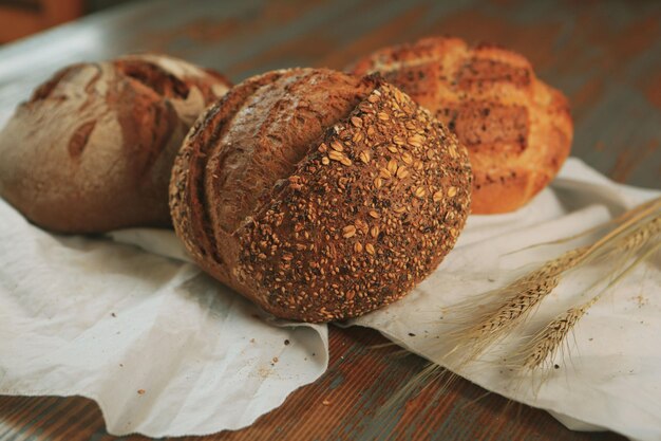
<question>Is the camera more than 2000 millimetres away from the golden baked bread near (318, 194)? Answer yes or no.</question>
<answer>no</answer>
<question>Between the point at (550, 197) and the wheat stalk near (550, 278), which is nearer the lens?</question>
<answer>the wheat stalk near (550, 278)</answer>
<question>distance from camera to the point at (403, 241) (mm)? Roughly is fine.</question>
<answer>~668 millimetres</answer>
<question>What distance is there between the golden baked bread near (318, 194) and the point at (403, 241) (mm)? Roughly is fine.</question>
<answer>~62 millimetres</answer>
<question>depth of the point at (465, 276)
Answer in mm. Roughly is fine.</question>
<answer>~748 millimetres</answer>
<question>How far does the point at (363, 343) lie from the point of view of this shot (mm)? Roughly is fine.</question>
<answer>~704 millimetres</answer>
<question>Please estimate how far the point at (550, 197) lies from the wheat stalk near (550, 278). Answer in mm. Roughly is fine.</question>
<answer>~197 millimetres</answer>
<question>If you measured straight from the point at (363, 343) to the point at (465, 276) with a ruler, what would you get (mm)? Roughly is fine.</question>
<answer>~93 millimetres</answer>
